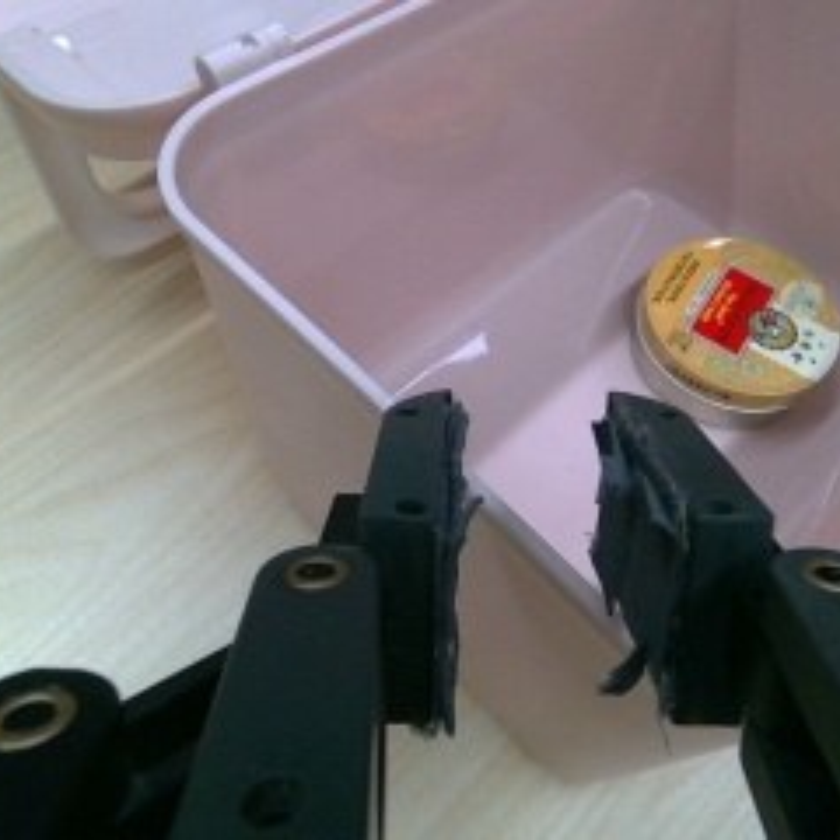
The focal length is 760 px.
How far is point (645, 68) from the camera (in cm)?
26.8
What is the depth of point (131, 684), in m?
0.214
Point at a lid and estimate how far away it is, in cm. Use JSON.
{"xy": [54, 57], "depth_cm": 18.6}
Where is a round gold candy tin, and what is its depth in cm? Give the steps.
Location: (736, 309)
Edge pixels: (646, 288), (821, 376)
Span in the image = √((821 − 646)² + (376 − 288)²) = 196 px
Physical span ≈ 6.6 cm
Depth = focal length × physical span ÷ span in the image = 760 × 6.6 ÷ 196 = 25.6 cm
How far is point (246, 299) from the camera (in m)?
0.125
